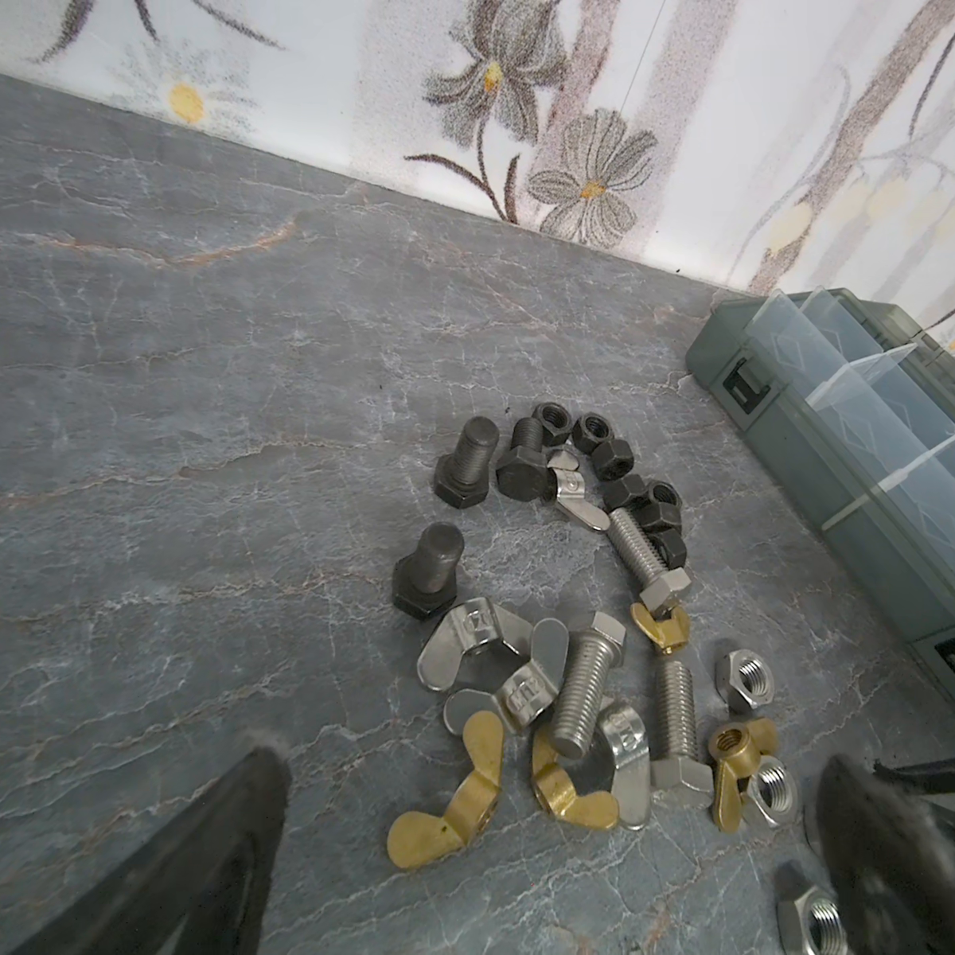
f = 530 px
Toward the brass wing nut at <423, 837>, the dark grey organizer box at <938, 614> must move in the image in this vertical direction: down.
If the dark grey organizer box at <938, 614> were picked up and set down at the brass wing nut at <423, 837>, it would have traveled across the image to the left.
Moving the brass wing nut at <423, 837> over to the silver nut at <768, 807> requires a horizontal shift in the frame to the right.
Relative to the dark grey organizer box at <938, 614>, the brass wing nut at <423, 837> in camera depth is closer.
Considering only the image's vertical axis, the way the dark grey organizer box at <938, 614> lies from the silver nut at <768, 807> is up.
